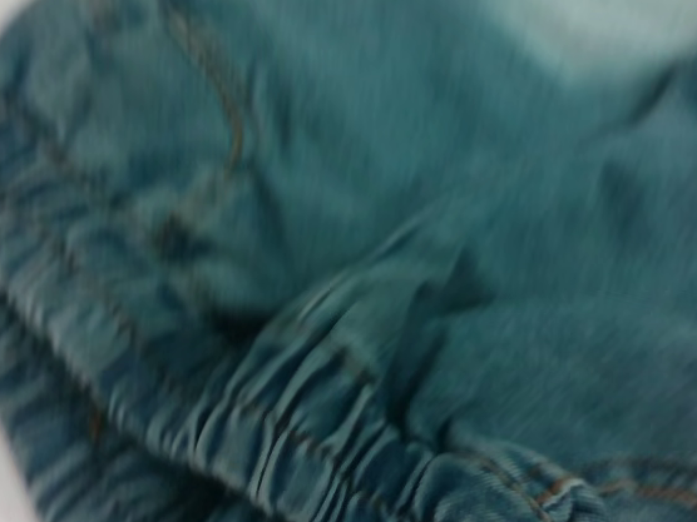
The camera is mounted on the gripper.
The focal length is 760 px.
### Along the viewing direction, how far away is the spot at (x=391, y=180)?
The distance between the lens and the spot at (x=391, y=180) is 27.2 centimetres.

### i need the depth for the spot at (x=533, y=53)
The spot at (x=533, y=53) is at a depth of 33.4 centimetres.

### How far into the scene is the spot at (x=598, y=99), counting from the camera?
The range from the camera to the spot at (x=598, y=99) is 32.9 centimetres.

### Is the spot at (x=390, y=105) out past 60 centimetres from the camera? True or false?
False.

